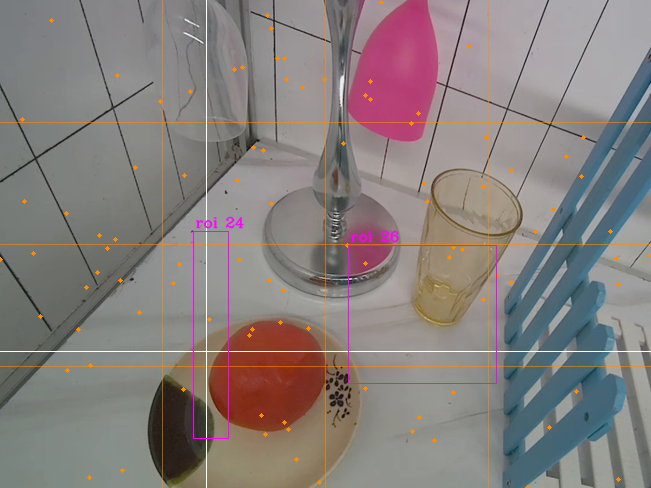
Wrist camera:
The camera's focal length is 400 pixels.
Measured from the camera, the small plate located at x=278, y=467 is 312 mm away.
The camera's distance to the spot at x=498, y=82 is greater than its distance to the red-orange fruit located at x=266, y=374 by 153 mm.
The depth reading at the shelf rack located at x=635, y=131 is 234 mm.
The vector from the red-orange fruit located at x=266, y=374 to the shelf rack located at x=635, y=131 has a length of 298 mm.
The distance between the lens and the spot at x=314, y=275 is 418 mm.
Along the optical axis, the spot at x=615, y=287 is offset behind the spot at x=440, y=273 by 108 mm.
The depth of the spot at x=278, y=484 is 303 mm.
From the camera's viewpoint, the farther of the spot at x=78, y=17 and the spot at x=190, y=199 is the spot at x=190, y=199.
